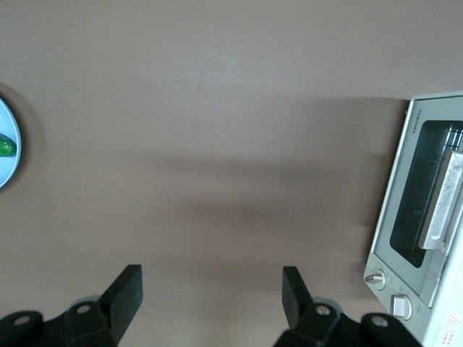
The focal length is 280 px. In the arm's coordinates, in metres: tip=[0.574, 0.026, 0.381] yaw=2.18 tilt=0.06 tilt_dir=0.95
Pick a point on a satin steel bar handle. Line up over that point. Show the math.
Satin steel bar handle: pixel (449, 183)
Spot straight below the gripper: (226, 164)
Gap right in the picture ≈ 0.287 m
Gap up in the picture ≈ -0.003 m
Picture right, in the arm's axes = (cos(yaw), sin(yaw)) = (cos(2.18), sin(2.18)) = (-0.572, 0.820)
Picture up, in the arm's axes = (-sin(yaw), cos(yaw)) = (-0.820, -0.572)
Move = gap right × picture right + gap up × picture up = 0.287 × (-0.572, 0.820) + (-0.003) × (-0.820, -0.572) = (-0.162, 0.237) m
Target = tip + move = (0.574, 0.026) + (-0.162, 0.237) = (0.412, 0.263) m
Length of the move = √((-0.162)² + 0.237²) = 0.287 m
Lined up already (within 0.02 m)? 0.287 ≥ 0.02, so no
